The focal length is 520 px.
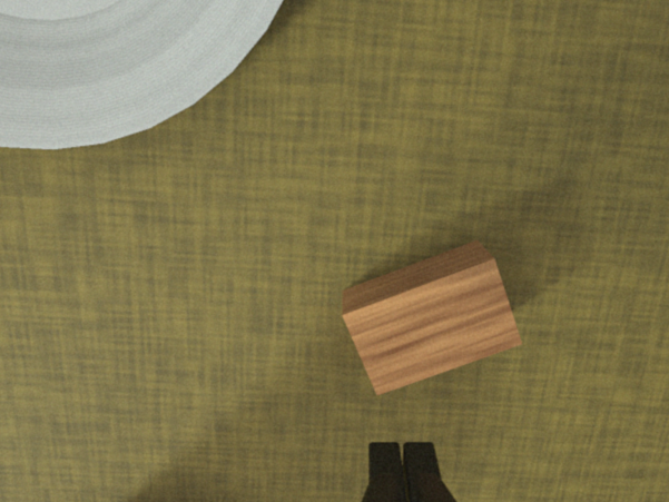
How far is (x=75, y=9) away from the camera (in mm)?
179

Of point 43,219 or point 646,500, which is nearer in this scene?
point 43,219

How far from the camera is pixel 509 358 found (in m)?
0.22

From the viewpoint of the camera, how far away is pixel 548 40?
0.597 feet

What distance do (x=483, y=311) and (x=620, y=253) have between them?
0.07 metres

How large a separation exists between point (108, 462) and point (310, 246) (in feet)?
0.45

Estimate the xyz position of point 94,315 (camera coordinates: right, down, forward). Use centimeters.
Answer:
(-9.7, 2.6, 21.6)

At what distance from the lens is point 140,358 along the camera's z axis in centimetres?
22.1

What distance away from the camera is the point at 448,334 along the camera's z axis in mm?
189

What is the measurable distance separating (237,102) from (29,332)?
127 millimetres

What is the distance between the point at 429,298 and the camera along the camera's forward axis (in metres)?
0.18

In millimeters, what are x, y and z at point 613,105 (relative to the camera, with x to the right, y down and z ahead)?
(103, -54, 188)

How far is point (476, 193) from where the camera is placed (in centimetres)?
19.8

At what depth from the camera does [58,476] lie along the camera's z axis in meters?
0.24

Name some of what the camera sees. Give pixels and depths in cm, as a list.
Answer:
- block (430,317): 18.7 cm

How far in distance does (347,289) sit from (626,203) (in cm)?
11.4
